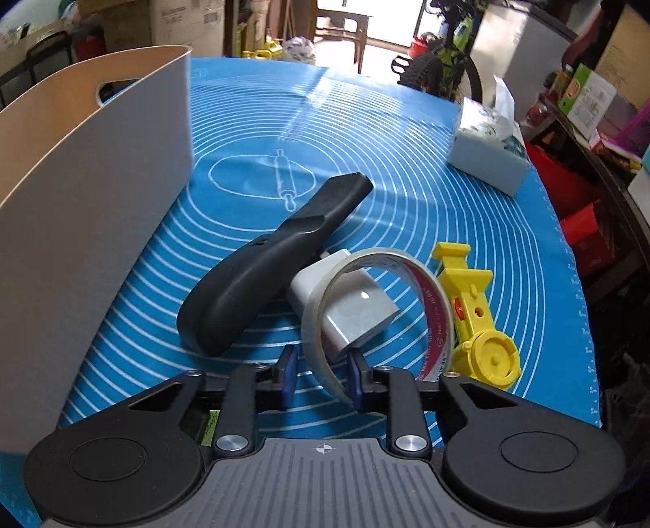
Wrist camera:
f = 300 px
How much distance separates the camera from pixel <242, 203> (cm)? 23.0 centimeters.
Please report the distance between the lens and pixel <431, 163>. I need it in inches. 11.8 inches.
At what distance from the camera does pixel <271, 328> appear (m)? 0.178 meters.
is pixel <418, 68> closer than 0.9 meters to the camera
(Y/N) Y.
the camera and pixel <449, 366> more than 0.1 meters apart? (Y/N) Y.
